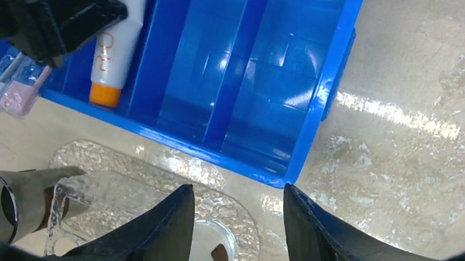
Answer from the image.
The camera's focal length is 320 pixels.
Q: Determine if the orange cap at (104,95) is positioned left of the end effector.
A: yes
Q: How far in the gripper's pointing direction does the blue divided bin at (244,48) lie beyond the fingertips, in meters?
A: 0.192 m
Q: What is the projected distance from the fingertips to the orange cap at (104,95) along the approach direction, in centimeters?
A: 15.9 cm
